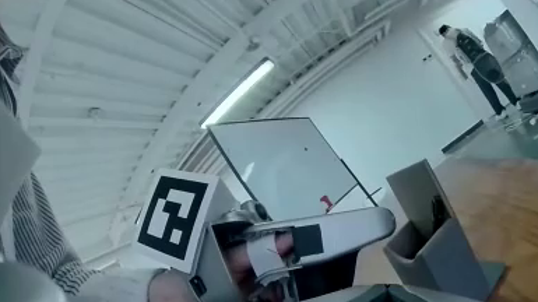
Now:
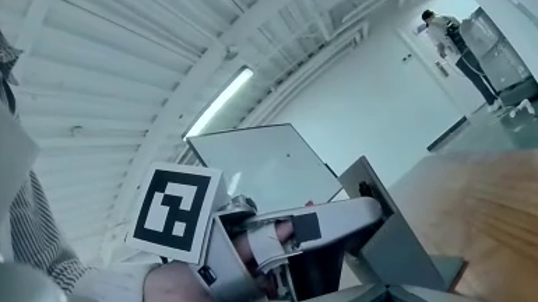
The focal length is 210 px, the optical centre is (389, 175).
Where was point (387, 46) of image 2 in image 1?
[408, 45]
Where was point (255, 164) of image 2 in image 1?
[271, 156]
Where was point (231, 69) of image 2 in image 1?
[252, 60]
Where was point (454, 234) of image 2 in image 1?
[492, 239]
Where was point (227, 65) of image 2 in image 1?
[248, 55]
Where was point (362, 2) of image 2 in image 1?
[386, 0]
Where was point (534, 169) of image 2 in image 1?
out of view
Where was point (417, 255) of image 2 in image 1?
[469, 258]
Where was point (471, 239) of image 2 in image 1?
[511, 245]
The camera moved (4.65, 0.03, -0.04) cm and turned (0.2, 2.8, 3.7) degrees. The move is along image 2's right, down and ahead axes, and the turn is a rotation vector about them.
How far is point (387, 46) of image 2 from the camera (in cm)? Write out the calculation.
Match in image 1: (408, 45)
Lens distortion: too large to triangulate
Estimated depth: about 318.5 cm
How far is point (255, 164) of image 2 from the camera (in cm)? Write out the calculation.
Match in image 1: (271, 156)
Lens distortion: too large to triangulate
Estimated depth: about 132.9 cm
